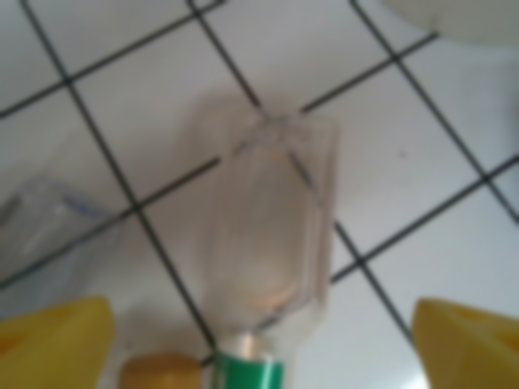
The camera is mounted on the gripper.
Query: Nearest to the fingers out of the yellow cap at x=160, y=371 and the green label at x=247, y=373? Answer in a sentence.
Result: Closer one's the green label.
